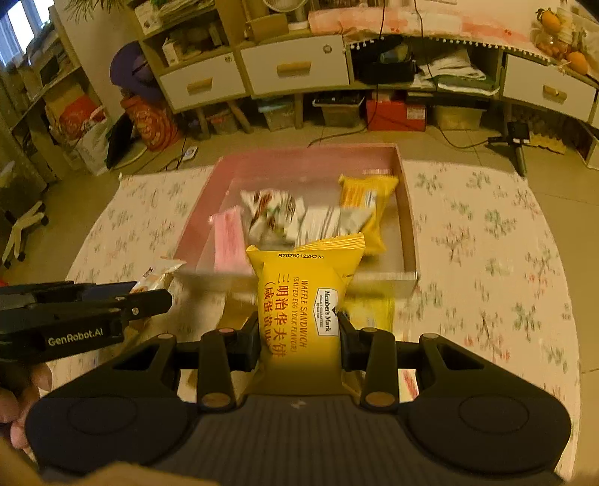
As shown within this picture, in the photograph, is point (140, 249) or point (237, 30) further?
point (237, 30)

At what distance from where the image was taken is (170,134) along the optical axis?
1.240 metres

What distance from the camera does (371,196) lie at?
0.281 metres

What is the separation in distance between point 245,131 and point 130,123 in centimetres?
80.6

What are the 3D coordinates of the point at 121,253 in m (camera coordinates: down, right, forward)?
(-0.002, -0.290, 0.394)

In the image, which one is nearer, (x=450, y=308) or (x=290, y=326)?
(x=290, y=326)

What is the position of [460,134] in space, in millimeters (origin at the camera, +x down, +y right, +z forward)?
(-466, 632, 874)

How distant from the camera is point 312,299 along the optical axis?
120 millimetres

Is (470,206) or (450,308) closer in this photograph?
(450,308)

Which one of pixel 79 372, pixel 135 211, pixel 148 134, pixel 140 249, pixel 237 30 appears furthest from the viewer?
pixel 148 134

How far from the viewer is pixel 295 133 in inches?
42.12

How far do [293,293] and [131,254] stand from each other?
37.1cm

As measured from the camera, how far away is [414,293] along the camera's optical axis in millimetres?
258

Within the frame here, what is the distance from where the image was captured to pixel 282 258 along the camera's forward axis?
13.6 centimetres

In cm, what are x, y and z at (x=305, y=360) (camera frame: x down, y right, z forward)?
(4.3, 0.3, 10.7)

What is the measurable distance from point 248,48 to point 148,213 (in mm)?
745

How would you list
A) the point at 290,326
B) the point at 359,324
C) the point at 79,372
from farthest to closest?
the point at 79,372, the point at 359,324, the point at 290,326

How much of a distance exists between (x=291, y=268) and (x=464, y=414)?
0.324 feet

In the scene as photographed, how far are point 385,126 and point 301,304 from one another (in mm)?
1033

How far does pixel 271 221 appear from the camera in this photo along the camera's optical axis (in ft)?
0.990

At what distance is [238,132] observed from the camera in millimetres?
1170

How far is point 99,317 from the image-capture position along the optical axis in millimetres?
116

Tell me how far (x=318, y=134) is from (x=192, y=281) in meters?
0.924
